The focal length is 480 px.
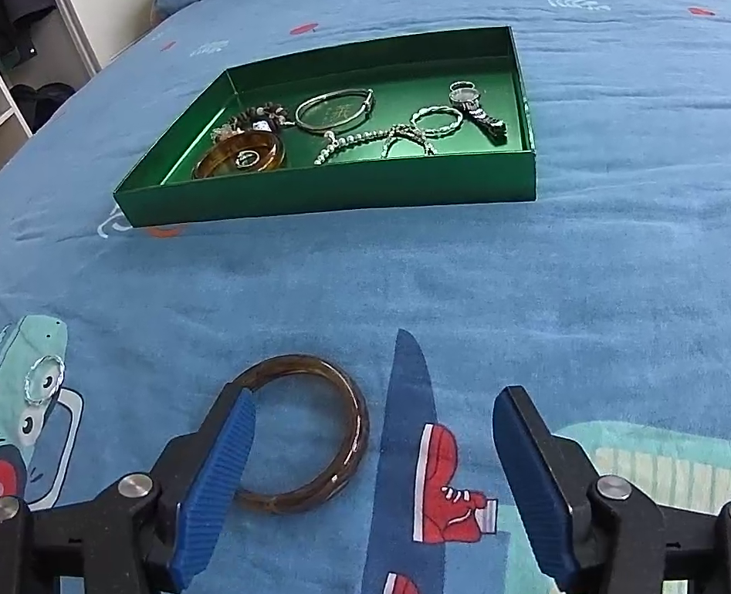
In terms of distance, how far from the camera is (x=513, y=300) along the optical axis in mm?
219

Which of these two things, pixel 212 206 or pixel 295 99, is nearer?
pixel 212 206

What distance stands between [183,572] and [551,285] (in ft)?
0.663

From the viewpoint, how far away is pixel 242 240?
0.299m

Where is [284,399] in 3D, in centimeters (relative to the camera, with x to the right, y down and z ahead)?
(-3.8, 4.8, 21.7)

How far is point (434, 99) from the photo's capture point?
14.29 inches

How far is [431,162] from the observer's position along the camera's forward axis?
0.832 feet

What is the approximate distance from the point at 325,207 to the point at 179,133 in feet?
0.656

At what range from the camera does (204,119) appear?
42.7cm

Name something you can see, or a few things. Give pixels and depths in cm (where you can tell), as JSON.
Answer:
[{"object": "green tray", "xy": [333, 198], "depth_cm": 28.6}, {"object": "twisted silver bracelet", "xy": [43, 377]}, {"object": "brown bangle", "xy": [340, 437]}]

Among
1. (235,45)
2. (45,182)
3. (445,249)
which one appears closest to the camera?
(445,249)

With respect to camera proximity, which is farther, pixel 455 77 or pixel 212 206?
pixel 455 77

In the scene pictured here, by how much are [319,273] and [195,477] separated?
0.187 m

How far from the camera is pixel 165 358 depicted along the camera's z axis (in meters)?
0.254

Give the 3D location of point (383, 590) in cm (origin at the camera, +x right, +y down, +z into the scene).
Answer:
(0.6, 11.0, 15.3)

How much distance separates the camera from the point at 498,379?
19.5 cm

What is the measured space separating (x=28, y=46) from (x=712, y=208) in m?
1.841

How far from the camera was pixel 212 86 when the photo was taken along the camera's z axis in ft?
1.436
